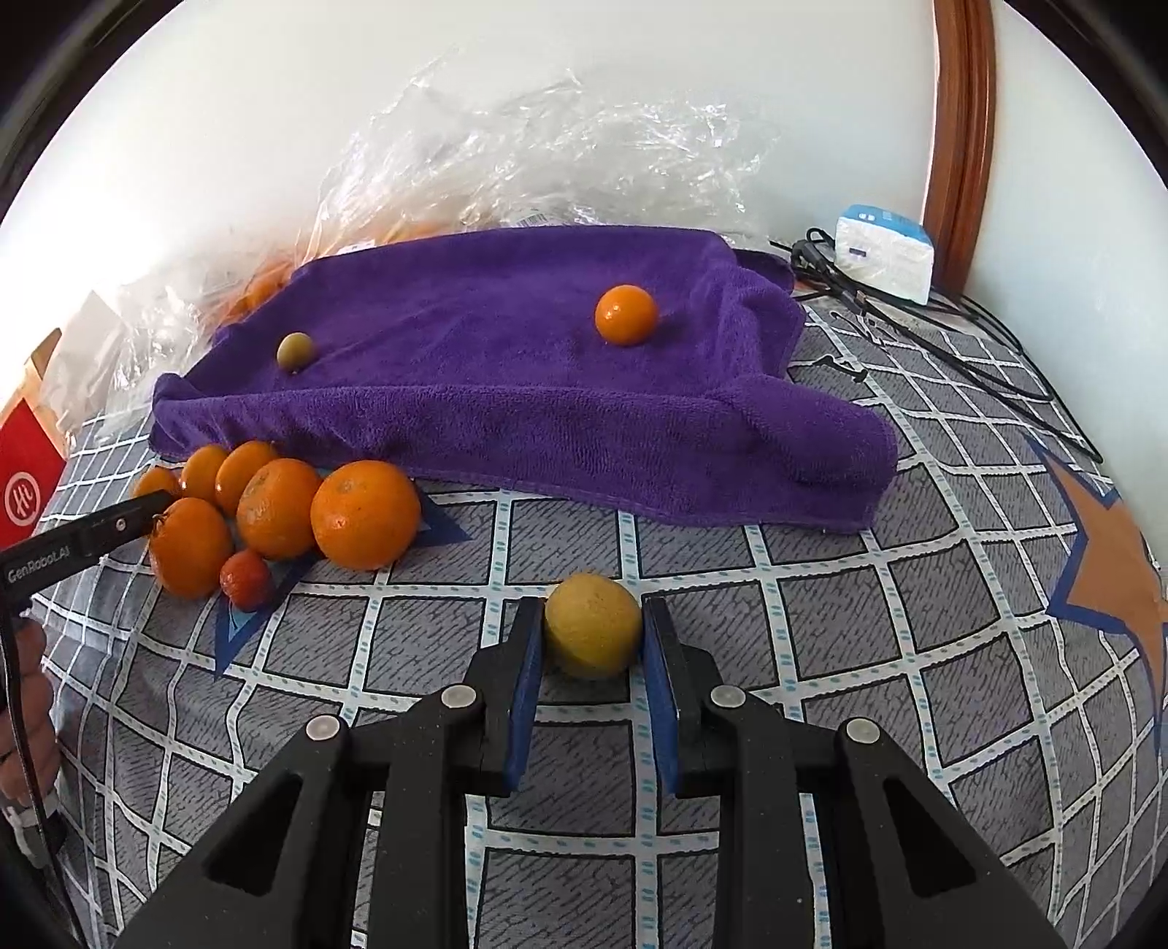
Operator: Scanning the image like a line of Arabic text, which would you come to first, the small greenish fruit located at <296, 350> or the round yellow fruit located at <593, 636>?
Robot: The round yellow fruit.
Operator: With x increasing rightward, is the step dx from the checked cloth located at <803, 621> to the image centre positive?
Robot: No.
Operator: A crop window starts centred on the image; to move it farther from the small greenish fruit located at <296, 350>, should it slide left or right?
Robot: Right.
